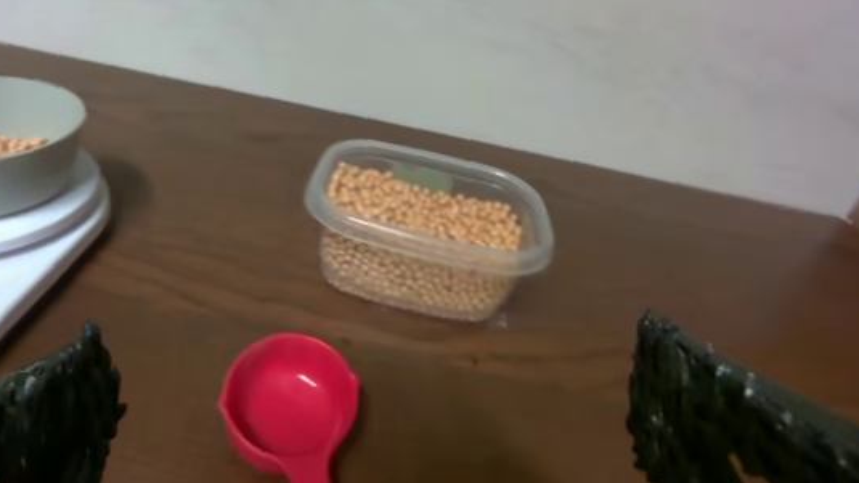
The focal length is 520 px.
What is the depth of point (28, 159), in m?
0.286
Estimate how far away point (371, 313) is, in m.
0.344
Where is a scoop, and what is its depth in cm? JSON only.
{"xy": [291, 393], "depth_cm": 26.9}
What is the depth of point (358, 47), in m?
0.580
